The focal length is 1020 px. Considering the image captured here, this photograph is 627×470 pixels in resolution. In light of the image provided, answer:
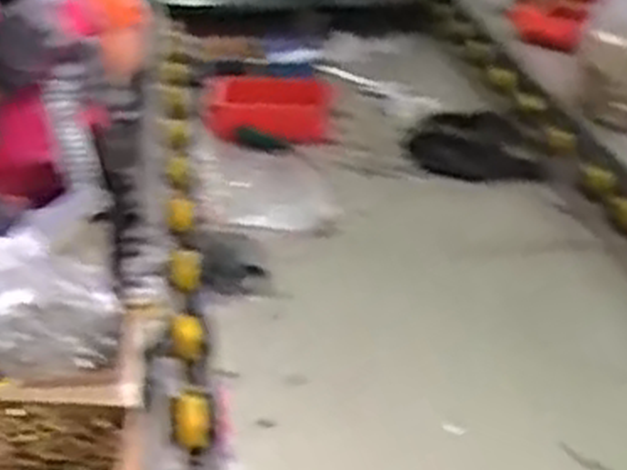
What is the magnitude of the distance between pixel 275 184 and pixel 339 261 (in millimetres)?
255

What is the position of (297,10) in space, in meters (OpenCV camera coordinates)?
(-0.038, -0.457, 2.131)

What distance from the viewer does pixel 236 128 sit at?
1697 mm

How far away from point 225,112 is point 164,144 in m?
0.131

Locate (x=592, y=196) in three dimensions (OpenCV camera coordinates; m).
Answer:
(0.369, -0.049, 1.407)

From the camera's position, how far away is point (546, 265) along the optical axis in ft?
4.092

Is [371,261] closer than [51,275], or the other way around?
[51,275]

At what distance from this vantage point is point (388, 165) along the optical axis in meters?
1.630

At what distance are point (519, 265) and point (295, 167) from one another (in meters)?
0.455

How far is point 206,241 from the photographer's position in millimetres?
1273

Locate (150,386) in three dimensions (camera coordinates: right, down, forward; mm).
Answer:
(-146, 136, 895)

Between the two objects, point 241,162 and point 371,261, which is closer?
point 371,261

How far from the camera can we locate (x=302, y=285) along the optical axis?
4.182ft

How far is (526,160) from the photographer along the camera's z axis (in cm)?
157.9

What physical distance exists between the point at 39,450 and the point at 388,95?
1.240m

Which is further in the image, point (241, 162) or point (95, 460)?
point (241, 162)

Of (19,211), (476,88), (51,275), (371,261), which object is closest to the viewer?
(51,275)

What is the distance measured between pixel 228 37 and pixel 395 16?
337 millimetres

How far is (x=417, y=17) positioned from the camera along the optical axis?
2.049m

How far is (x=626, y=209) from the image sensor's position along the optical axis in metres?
1.318

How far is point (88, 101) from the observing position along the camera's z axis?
142.6 centimetres

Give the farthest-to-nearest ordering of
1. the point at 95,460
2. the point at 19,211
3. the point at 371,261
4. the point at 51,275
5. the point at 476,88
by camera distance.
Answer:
the point at 476,88
the point at 371,261
the point at 19,211
the point at 51,275
the point at 95,460

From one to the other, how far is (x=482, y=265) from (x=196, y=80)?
729mm
